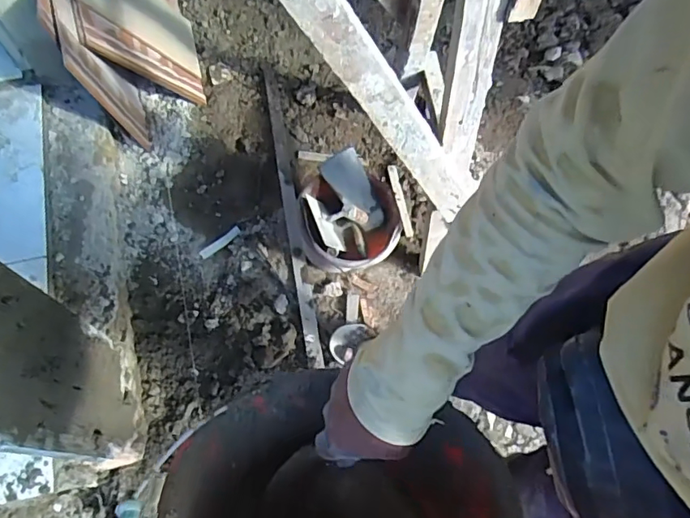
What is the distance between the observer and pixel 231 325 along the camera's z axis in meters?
1.272

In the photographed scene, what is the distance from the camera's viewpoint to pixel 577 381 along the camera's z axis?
19.32 inches

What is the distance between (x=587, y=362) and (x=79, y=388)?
773 mm

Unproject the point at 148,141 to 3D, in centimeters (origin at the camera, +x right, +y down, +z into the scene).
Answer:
(-55.2, -33.0, 145.1)

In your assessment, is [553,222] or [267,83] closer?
[553,222]

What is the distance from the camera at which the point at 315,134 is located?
4.938 ft

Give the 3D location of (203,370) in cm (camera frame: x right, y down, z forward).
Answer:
(-33.3, 26.2, 122.4)

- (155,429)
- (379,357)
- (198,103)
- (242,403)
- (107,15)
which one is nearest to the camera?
(379,357)

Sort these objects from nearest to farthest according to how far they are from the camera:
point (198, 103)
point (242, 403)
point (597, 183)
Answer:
point (597, 183)
point (242, 403)
point (198, 103)

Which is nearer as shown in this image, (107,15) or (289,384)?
(289,384)

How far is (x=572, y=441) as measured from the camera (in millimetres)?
490

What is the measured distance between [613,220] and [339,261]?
2.795ft

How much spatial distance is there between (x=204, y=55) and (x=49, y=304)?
1040 mm

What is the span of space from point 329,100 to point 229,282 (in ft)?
2.057

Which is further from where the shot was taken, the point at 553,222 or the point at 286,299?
the point at 286,299

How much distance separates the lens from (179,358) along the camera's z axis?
124.0 cm

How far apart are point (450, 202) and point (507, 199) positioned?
2.234ft

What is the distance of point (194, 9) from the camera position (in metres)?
1.677

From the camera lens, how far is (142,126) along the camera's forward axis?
1.454 metres

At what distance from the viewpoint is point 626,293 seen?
430mm

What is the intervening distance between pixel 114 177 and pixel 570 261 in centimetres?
128.5

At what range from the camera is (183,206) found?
140.8 centimetres

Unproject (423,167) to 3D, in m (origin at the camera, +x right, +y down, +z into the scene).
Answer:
(0.134, -0.157, 0.930)
